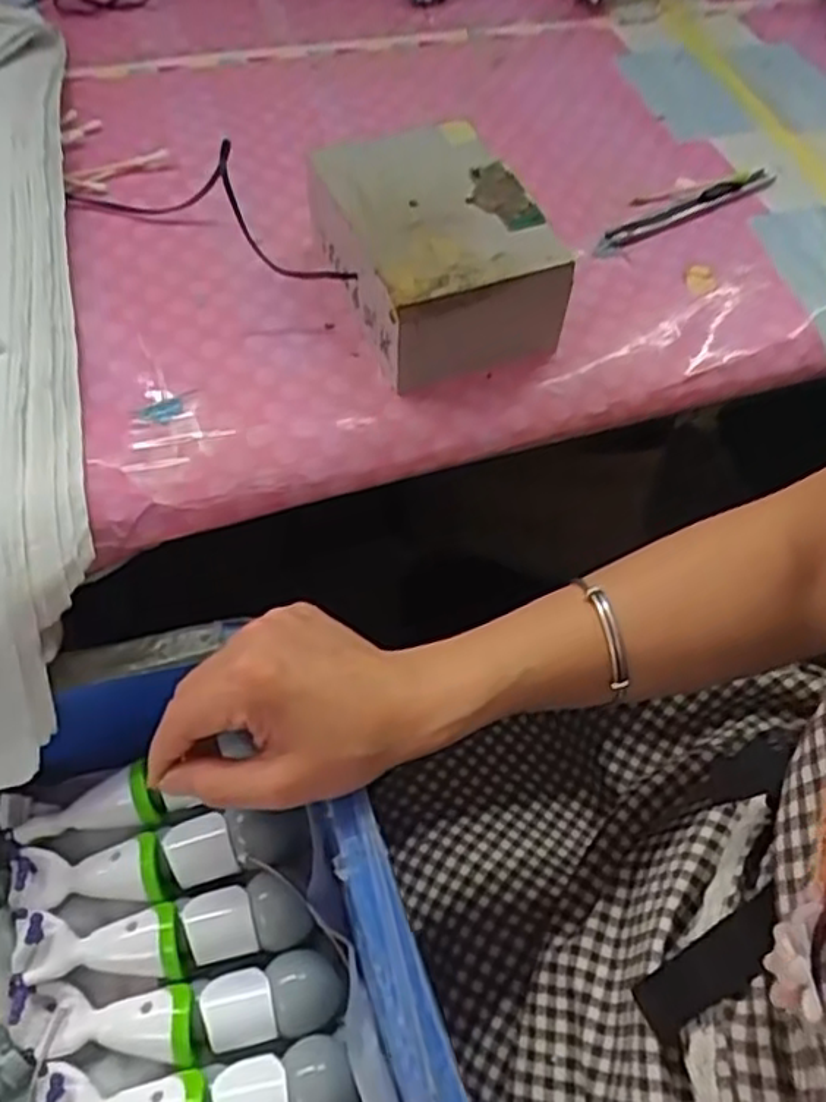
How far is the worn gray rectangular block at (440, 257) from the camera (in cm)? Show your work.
Endpoints: (416, 128), (482, 372)
True size ~ 13.0 cm
Size in pixels = sqrt((482 - 416)**2 + (372 - 128)**2) = 253 px
Focal length ~ 860 px
Depth = focal length * true size / size in pixels = 860 * 13.0 / 253 = 44.2 cm
